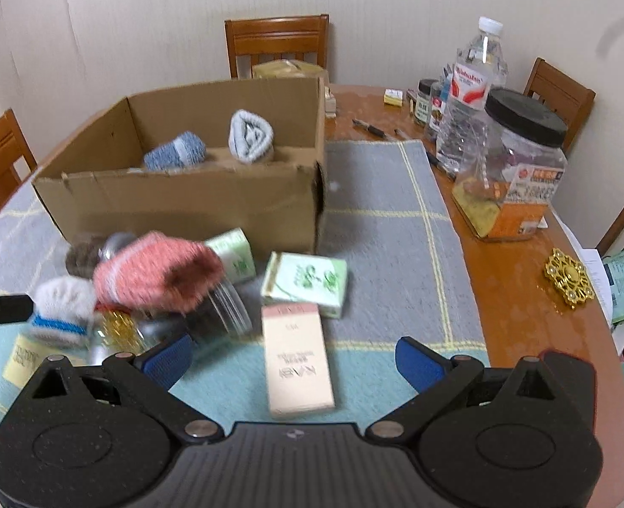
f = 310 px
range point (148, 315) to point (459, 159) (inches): 16.2
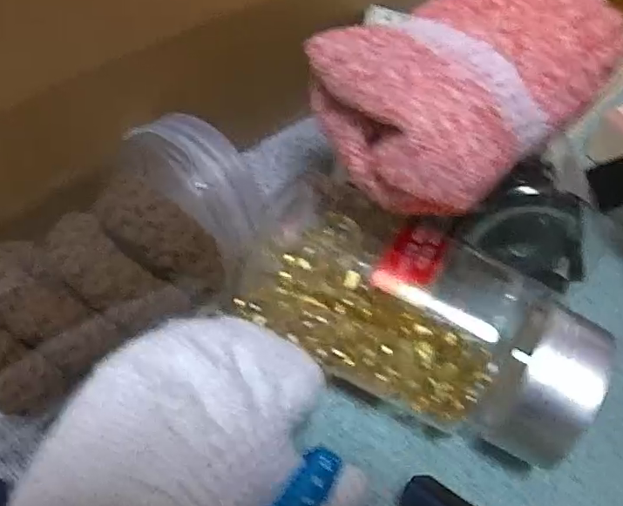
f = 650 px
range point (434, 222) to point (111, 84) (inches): 3.5
